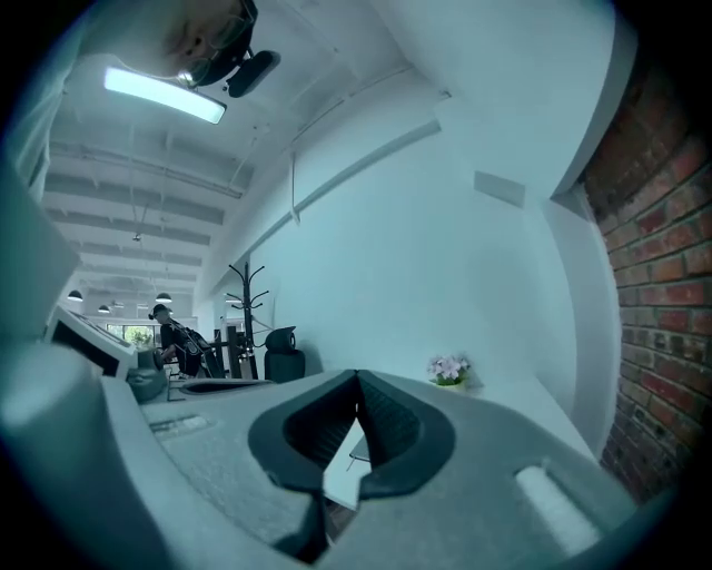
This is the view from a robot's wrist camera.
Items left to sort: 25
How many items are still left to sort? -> There are 25 items left to sort.
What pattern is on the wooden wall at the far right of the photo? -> The wall at the far right isn't wooden; it's made of reddish brick.
Please give distance of pixel 213,312 from the small flower pot near 448,369. -> About 5392 mm apart.
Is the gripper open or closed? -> The gripper looks closed or nearly so, with the tips of its dark jaws meeting.
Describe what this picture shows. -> A wide-angle view over a gripper with dark jaws shows a bright, mostly white room with flowers on a white surface, a dark coat stand, a person in dark clothes in the background, and part of another person's face at the top.
